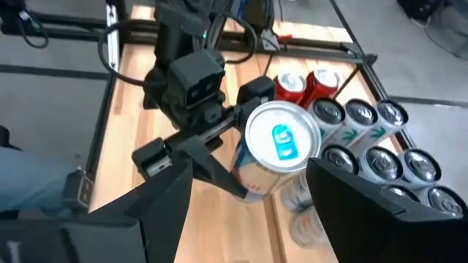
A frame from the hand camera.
Suppose one were moved onto the camera's line of sight to the other, both keeping their distances. Which of the red can at [291, 86] or the slim energy drink can at [280, 141] would be blocked?
Answer: the red can
Calling sorted(objects, key=lambda o: o.y) on pixel coordinates with y pointing down, which is first, the slim energy drink can at [280, 141] or the red can at [291, 86]?
Answer: the red can
Sweeping a ruler's edge top-to-bottom across the picture, which object does it meet first, the red can at [291, 86] or the slim energy drink can at [280, 141]?
Answer: the red can
